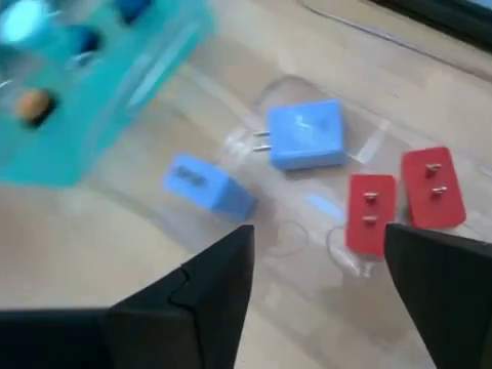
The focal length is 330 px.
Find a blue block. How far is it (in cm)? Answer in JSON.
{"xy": [197, 180], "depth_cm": 22.7}
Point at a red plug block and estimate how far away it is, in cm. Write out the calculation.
Location: (372, 188)
Edge pixels: (367, 253), (374, 175)
Size in the image = sqrt((374 - 367)^2 + (253 - 175)^2) = 78 px
Real size: about 4.6 cm
Depth = focal length * real size / size in the image = 330 * 4.6 / 78 = 19.5 cm
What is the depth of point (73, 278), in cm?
30.0
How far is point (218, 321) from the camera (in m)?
0.070
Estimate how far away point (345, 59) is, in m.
0.294
